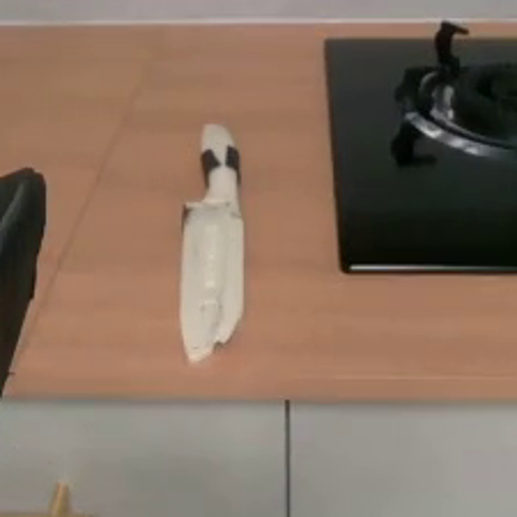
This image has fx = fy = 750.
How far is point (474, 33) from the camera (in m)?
0.893
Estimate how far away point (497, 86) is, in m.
0.701
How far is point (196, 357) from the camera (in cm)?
44.8
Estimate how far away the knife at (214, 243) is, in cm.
53.2
